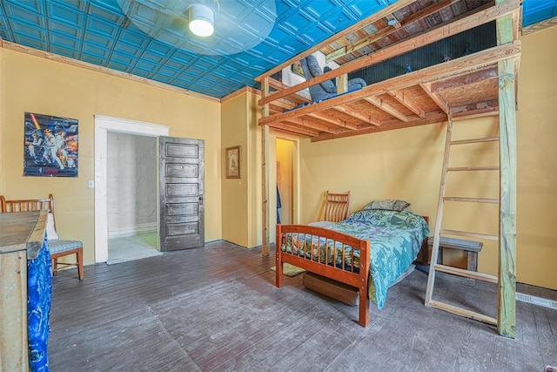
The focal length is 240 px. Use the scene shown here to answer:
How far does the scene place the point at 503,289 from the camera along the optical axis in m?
1.97

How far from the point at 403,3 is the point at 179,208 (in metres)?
4.39

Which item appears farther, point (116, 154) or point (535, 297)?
point (116, 154)

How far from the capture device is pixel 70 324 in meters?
2.13

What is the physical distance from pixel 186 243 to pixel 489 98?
5124mm

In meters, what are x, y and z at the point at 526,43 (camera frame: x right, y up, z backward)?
(2.98, 1.71, -2.87)

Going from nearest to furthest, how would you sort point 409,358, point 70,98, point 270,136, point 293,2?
point 409,358 → point 293,2 → point 70,98 → point 270,136

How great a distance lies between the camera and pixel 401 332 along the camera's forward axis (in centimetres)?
202

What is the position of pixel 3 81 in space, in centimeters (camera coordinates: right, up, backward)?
(-353, 134, -306)

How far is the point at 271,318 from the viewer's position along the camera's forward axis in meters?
2.23

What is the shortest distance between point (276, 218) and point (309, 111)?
2.73 m

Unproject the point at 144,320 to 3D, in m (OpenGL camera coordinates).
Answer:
(-1.25, -1.25, -2.21)

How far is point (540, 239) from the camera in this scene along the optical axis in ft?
9.21

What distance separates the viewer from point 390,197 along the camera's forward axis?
409 cm

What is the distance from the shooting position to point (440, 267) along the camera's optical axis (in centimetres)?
250

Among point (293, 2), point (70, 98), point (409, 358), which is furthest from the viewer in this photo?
point (70, 98)

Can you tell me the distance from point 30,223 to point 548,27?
5.19 m

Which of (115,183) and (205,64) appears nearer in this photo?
(205,64)

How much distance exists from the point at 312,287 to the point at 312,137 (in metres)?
3.50

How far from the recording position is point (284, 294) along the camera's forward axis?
2686mm

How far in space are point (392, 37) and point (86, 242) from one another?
223 inches

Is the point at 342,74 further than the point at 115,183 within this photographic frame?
No

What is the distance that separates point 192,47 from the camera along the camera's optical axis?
3.21 metres
